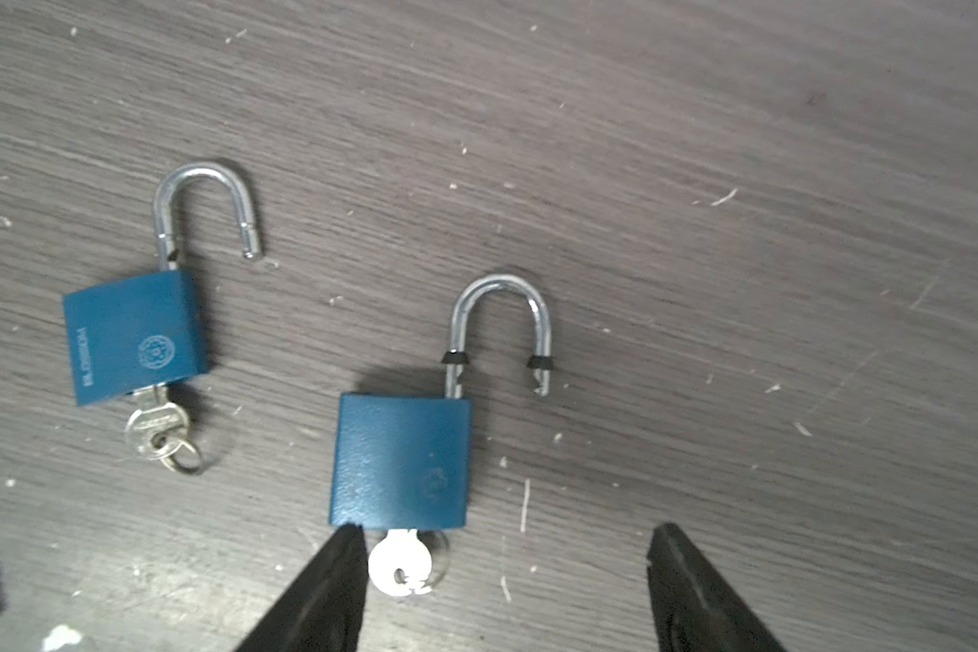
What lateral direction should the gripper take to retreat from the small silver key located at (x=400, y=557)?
Right
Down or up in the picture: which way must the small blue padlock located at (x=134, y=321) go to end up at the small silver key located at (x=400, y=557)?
Down
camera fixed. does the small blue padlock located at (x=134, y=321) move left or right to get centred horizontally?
Right
